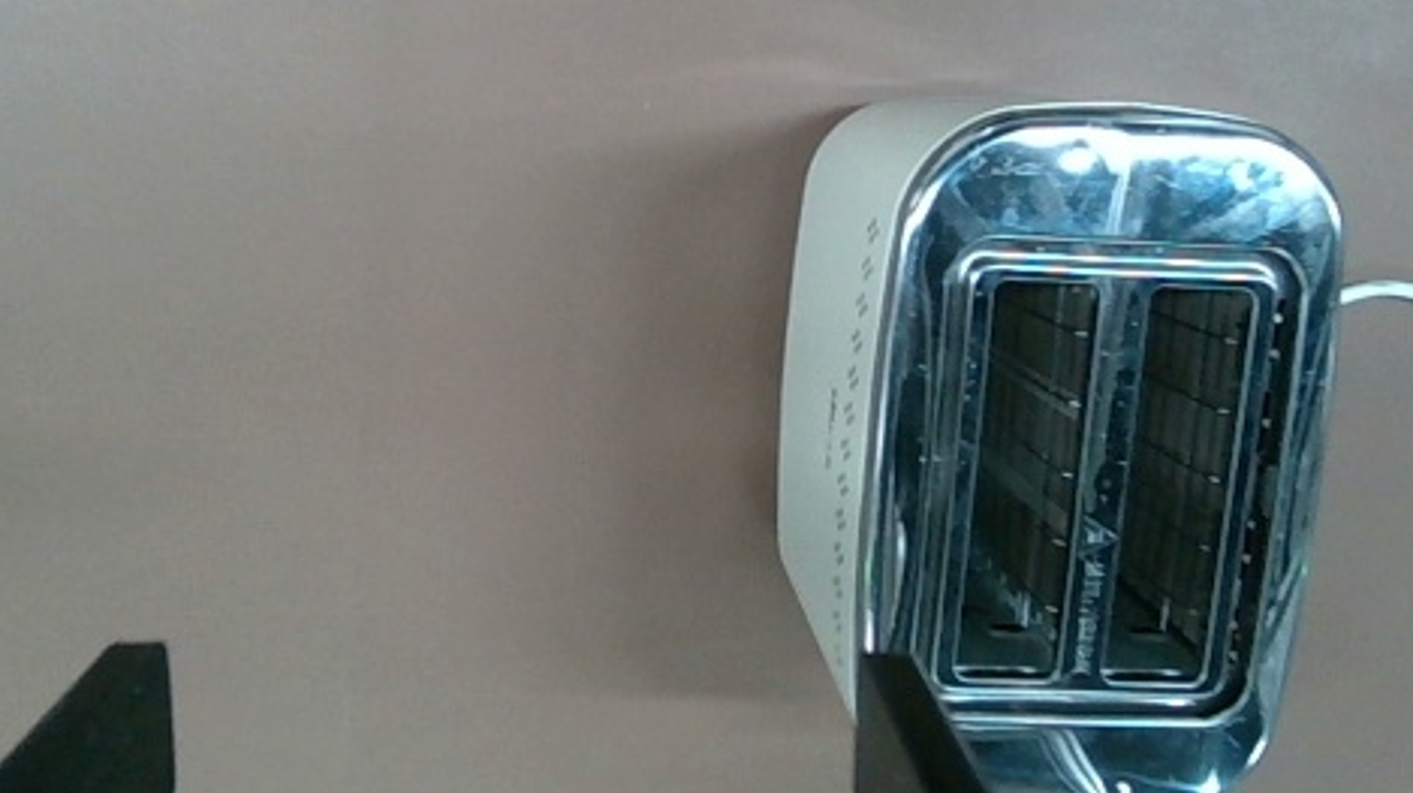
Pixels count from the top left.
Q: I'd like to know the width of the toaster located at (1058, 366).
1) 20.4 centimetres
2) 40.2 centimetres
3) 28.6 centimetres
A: 1
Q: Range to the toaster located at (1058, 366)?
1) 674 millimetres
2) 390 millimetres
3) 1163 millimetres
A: 2
